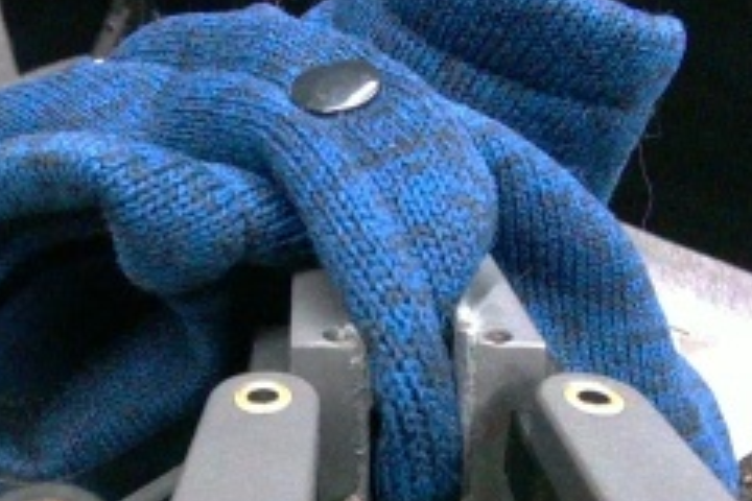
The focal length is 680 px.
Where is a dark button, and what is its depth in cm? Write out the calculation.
Pixel: (336, 89)
Opposite edges: (293, 99), (381, 76)
Span in the image = √((381 − 293)² + (99 − 76)²) = 91 px
Real span ≈ 1.3 cm
Depth = focal length × real span / span in the image = 680 × 1.3 / 91 = 9.7 cm
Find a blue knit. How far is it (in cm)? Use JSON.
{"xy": [289, 214], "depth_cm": 9.2}
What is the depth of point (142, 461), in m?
0.109
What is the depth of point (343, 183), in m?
0.087
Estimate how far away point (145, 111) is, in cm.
9.8
